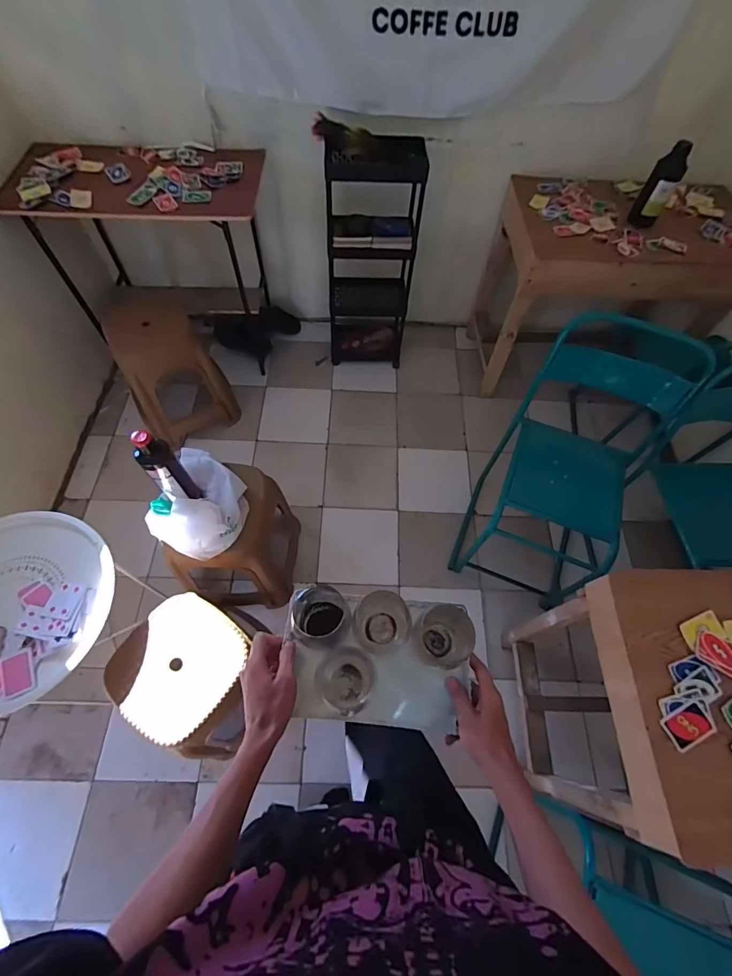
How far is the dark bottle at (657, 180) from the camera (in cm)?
130.6
